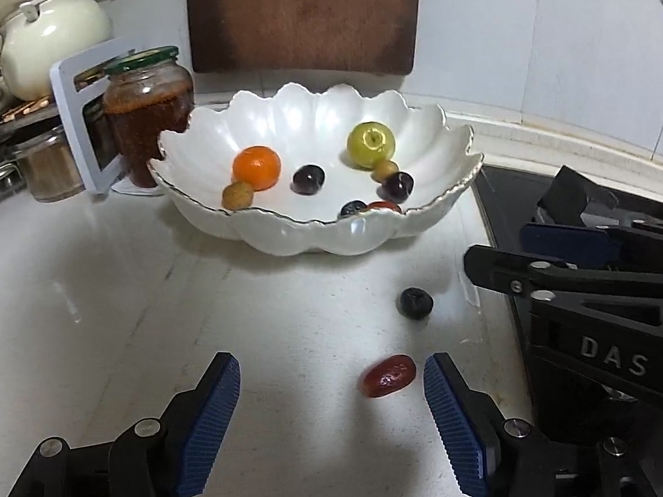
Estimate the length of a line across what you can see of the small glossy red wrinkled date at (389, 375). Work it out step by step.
Physical size ≈ 3.2 cm
Edge pixels: (361, 390), (414, 363)
Apparent size = √((414 − 361)² + (390 − 363)²) = 59 px
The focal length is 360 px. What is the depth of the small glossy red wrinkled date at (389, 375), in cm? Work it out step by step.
Depth = focal length × physical size ÷ apparent size = 360 × 3.2 ÷ 59 = 19.5 cm
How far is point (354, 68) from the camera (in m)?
0.355
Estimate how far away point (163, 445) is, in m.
0.070
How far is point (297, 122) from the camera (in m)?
0.391
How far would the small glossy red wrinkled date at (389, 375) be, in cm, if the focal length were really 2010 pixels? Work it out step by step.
Depth = focal length × physical size ÷ apparent size = 2010 × 3.2 ÷ 59 = 109.0 cm
